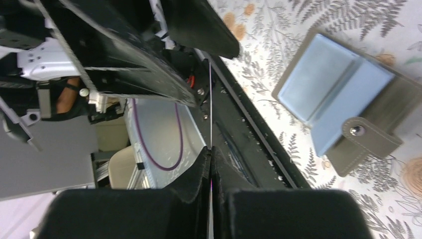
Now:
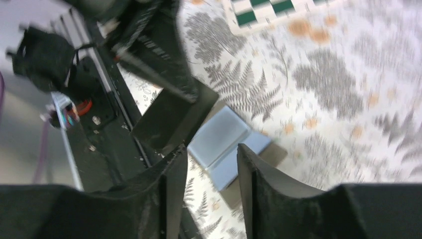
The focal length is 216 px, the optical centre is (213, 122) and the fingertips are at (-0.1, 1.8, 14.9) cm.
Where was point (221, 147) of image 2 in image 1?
[318, 94]
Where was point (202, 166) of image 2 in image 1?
[301, 120]
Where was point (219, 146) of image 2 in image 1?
[315, 94]
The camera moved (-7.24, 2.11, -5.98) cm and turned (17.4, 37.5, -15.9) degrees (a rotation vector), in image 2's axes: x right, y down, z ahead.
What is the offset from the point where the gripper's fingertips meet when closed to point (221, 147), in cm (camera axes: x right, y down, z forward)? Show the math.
Match in image 1: (318, 94)
Lens distortion: small
With the camera's turn undone = (318, 94) rotated by (-17.4, -37.5, 15.9) degrees = (164, 170)
Shift in x = 164 - 221 = -57 px
Pixels from centre = 164 - 213 = -49 px
Depth = (focal length * move right - pixels from centre * move ahead) / shift = (216 * (-7.24) - (-49) * (-5.98)) / (-57) = (-1563.84 - 293.02) / (-57) = -1856.86 / (-57) = 32.6 cm
Right of the camera = (x - centre x) * depth / focal length = (221 - 213) * 32.6 / 216 = 1.2 cm
Down from the camera = (y - centre y) * depth / focal length = (147 - 122) * 32.6 / 216 = 3.8 cm
From the fingertips = (right, down, depth) - fingertips = (1.2, 3.8, 32.6) - (-0.1, 1.8, 14.9) = (1.3, 2.0, 17.7) cm
Between the fingers? no
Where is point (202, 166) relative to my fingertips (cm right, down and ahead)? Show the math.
Match in image 1: (301, 120)
Lens distortion: small
With the camera's turn undone = (301, 120) rotated by (-17.4, -37.5, 15.9) degrees = (142, 193)
Shift in x = 142 - 202 = -60 px
Pixels from centre = 142 - 213 = -71 px
Depth = (focal length * move right - pixels from centre * move ahead) / shift = (216 * (-7.24) - (-71) * (-5.98)) / (-60) = (-1563.84 - 424.58) / (-60) = -1988.42 / (-60) = 33.1 cm
Right of the camera = (x - centre x) * depth / focal length = (202 - 213) * 33.1 / 216 = -1.7 cm
Down from the camera = (y - centre y) * depth / focal length = (166 - 122) * 33.1 / 216 = 6.7 cm
From the fingertips = (right, down, depth) - fingertips = (-1.7, 6.7, 33.1) - (-0.1, 1.8, 14.9) = (-1.6, 4.9, 18.2) cm
Between the fingers? no
